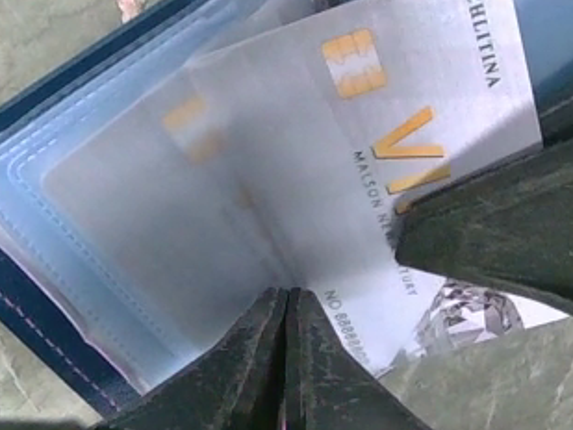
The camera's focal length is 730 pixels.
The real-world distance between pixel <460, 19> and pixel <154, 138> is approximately 0.055 meters.
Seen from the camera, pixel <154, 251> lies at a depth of 0.135 meters.
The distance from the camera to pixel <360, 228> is 0.144 meters.
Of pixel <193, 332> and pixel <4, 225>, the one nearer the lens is pixel <4, 225>.
